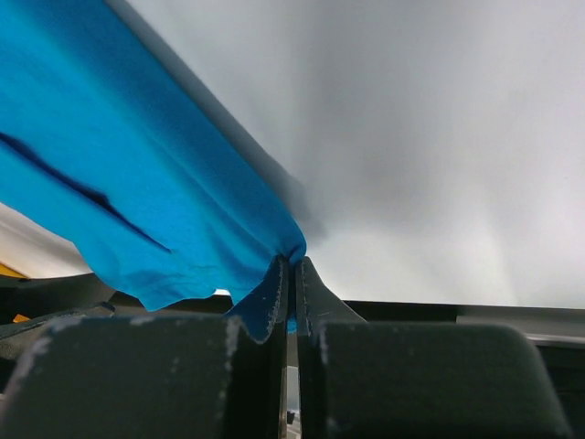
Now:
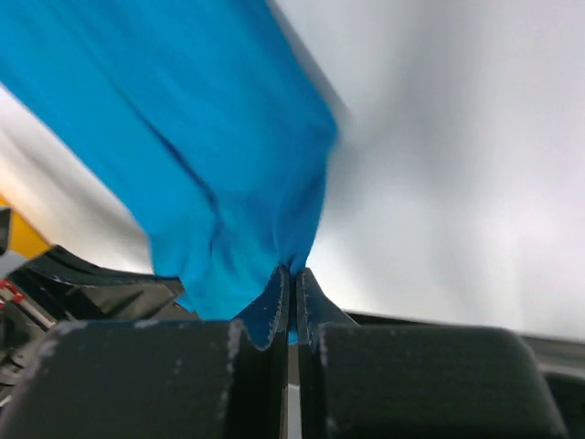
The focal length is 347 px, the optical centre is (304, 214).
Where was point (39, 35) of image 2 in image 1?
out of view
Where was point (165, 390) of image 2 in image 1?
on the gripper
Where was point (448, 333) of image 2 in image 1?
on the gripper
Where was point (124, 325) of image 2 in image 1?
on the gripper
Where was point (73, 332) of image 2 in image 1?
on the gripper
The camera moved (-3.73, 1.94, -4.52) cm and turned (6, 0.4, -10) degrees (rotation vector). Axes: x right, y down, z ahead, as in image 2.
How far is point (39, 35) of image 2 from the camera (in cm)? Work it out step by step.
In image 1: out of view, so can't triangulate
Depth ≈ 23.1 cm
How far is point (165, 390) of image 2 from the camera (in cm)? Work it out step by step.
In image 1: it moves with the camera, so can't triangulate
Depth ≈ 3.4 cm
